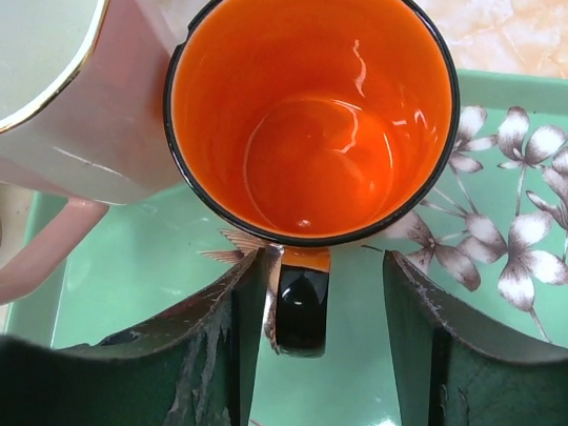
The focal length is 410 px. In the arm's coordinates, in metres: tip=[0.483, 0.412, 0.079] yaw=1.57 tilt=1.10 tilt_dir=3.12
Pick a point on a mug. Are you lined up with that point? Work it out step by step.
Mug: at (311, 105)
Spot straight below the gripper: (326, 260)
Offset right in the image ~ -0.006 m
Offset up in the image ~ 0.070 m
Image right, in the arm's axes = (cos(yaw), sin(yaw)) = (cos(1.57), sin(1.57)) = (0.001, 1.000)
Image up, in the arm's axes = (-sin(yaw), cos(yaw)) = (-1.000, 0.001)
Move = offset right * image right + offset up * image up = -0.006 * (0.001, 1.000) + 0.070 * (-1.000, 0.001) = (-0.070, -0.006) m
Goal = tip + move = (0.483, 0.412) + (-0.070, -0.006) = (0.413, 0.406) m
Length of the move = sqrt((-0.070)**2 + (-0.006)**2) = 0.070 m
Lined up (within 0.02 m)? 0.070 >= 0.02, so no
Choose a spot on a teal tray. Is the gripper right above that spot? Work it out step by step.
Teal tray: at (543, 226)
Spot straight below the gripper: (326, 260)
Offset right in the image ~ 0.108 m
Offset up in the image ~ 0.022 m
Image right, in the arm's axes = (cos(yaw), sin(yaw)) = (cos(1.57), sin(1.57)) = (0.001, 1.000)
Image up, in the arm's axes = (-sin(yaw), cos(yaw)) = (-1.000, 0.001)
Move = offset right * image right + offset up * image up = 0.108 * (0.001, 1.000) + 0.022 * (-1.000, 0.001) = (-0.022, 0.108) m
Goal = tip + move = (0.483, 0.412) + (-0.022, 0.108) = (0.461, 0.520) m
Length of the move = sqrt((-0.022)**2 + 0.108**2) = 0.110 m
Lined up (within 0.02 m)? 0.110 >= 0.02, so no
